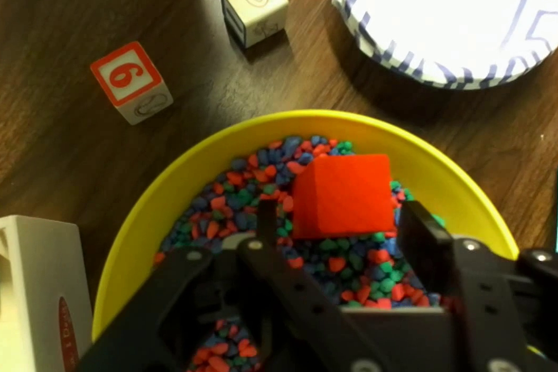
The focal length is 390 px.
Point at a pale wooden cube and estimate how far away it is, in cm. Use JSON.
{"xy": [256, 15], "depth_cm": 22.4}
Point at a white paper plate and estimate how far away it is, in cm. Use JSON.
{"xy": [455, 28], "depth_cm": 25.2}
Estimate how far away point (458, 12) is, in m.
0.255
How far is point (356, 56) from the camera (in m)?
0.255
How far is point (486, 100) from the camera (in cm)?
25.3
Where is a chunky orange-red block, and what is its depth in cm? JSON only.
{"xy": [349, 195], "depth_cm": 14.4}
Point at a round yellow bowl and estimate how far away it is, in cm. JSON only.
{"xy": [438, 171], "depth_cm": 17.3}
